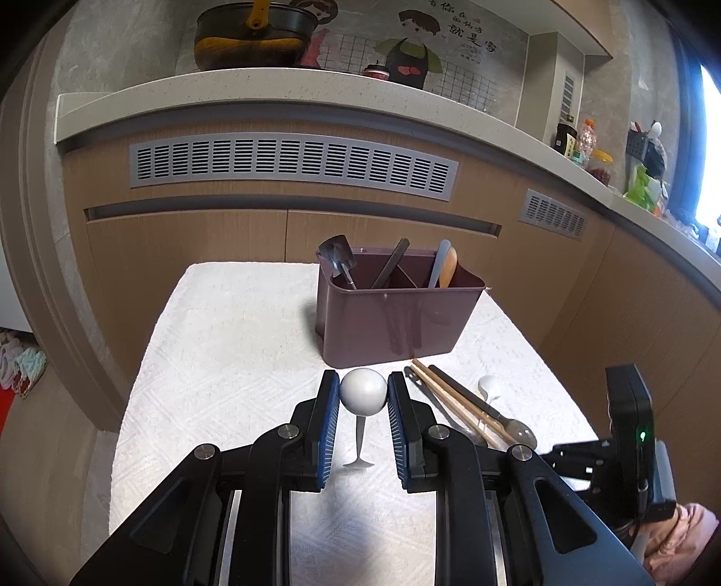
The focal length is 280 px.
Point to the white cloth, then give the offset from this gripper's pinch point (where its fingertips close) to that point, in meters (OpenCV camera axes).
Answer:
(235, 383), offset (-0.130, 0.046, 0.126)

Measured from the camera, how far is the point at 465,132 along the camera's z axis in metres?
0.38

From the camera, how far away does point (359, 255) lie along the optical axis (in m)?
0.31

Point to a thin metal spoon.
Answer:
(359, 435)

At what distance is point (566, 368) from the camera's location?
0.73 meters

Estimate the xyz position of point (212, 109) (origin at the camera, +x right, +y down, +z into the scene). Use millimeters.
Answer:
(-231, -304, 306)

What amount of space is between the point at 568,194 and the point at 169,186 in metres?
0.86

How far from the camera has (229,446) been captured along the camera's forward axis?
7.89 inches

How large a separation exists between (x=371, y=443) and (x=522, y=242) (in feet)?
1.88

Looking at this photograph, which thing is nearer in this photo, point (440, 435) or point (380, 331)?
point (440, 435)

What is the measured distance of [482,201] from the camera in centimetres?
49.4

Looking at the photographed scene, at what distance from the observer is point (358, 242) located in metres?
0.50

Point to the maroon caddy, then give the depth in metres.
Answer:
(387, 325), 0.283 metres

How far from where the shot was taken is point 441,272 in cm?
34.4

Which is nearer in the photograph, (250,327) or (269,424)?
(269,424)

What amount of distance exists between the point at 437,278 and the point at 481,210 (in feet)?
0.89

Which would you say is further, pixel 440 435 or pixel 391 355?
pixel 391 355

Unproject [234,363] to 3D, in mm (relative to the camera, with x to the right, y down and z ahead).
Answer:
(-139, 65, 278)

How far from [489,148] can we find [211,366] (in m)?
0.57

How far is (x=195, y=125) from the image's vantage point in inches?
12.25
